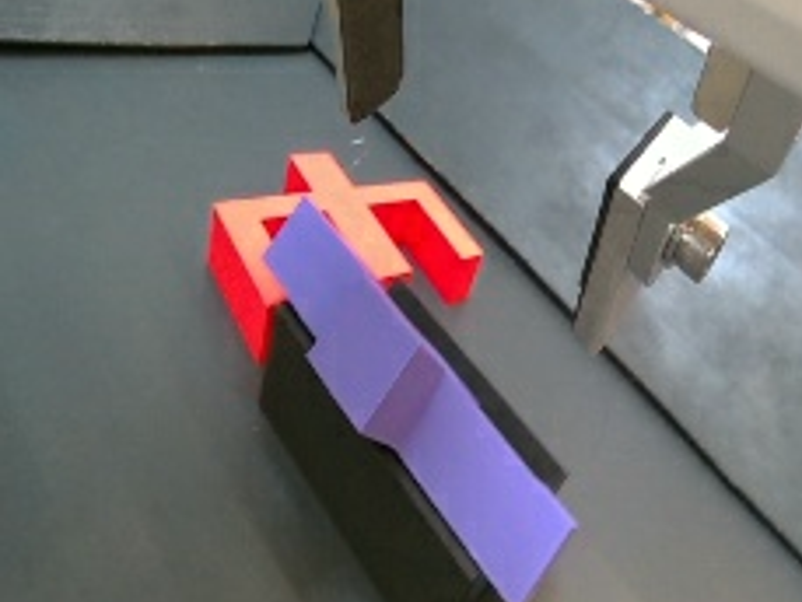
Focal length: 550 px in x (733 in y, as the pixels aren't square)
depth reading for the purple notched plastic block: 18.5 cm
the purple notched plastic block real width: 3.7 cm
